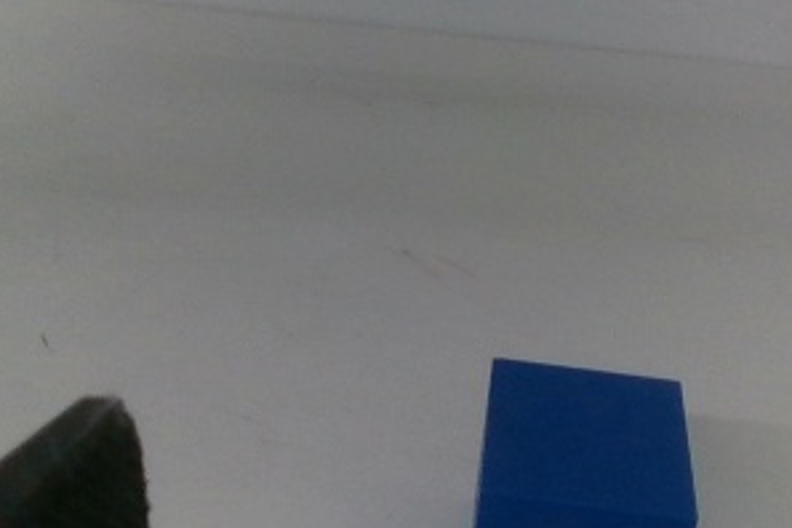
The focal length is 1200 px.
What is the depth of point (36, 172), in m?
0.480
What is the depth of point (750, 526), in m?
0.332
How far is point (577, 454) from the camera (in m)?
0.277
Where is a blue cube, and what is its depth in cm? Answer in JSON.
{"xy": [585, 494], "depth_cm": 26.6}
